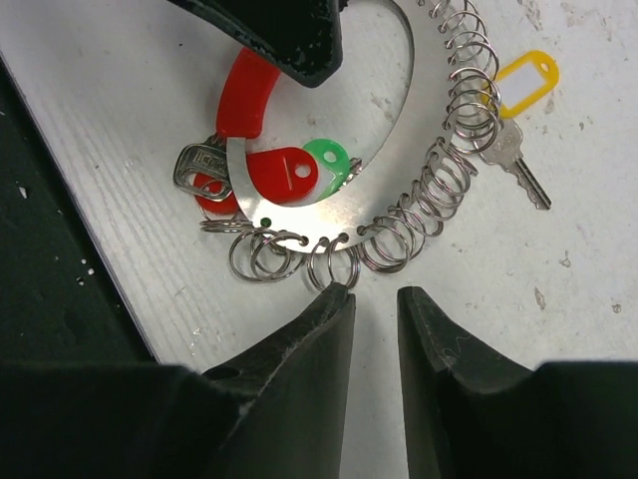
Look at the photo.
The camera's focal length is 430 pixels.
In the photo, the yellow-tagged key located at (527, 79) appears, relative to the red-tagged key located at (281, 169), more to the right.
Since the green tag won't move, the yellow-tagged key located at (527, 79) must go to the left in the image to meet it.
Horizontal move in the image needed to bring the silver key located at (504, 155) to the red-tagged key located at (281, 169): left.
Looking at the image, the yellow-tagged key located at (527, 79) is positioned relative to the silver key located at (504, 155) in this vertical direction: up.
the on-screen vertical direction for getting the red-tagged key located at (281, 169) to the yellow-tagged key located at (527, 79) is up
